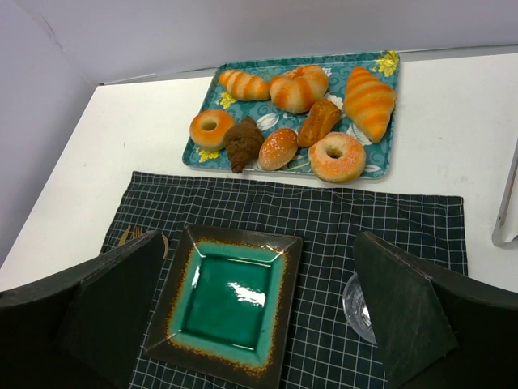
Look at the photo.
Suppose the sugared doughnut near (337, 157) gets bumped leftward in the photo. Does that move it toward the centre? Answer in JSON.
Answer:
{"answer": "yes"}
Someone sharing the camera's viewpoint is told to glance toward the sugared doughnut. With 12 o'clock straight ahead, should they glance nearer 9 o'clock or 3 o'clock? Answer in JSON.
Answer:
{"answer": "3 o'clock"}
